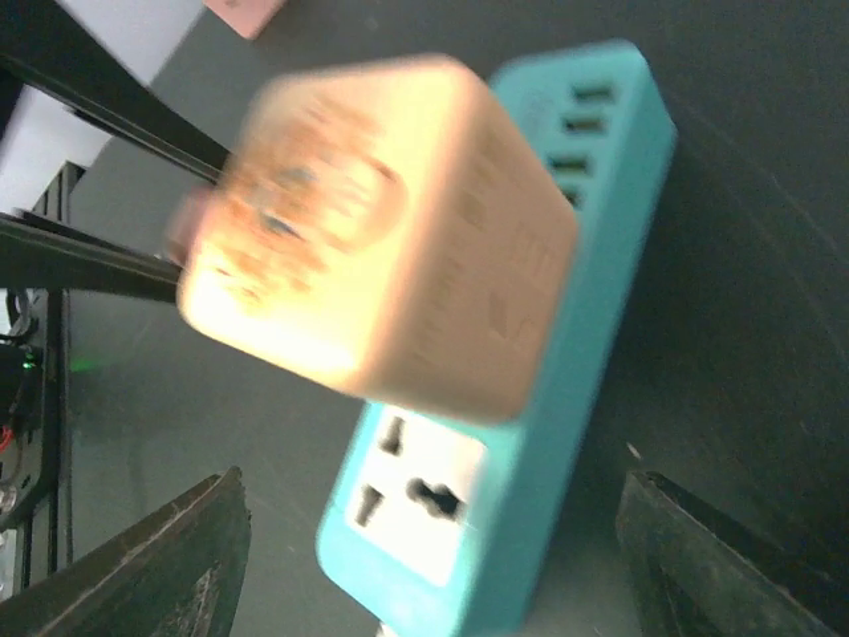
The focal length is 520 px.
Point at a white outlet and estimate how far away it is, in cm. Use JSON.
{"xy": [414, 491], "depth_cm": 11.9}
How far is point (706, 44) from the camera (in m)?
0.155
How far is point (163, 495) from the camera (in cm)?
24.6
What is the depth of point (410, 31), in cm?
25.1
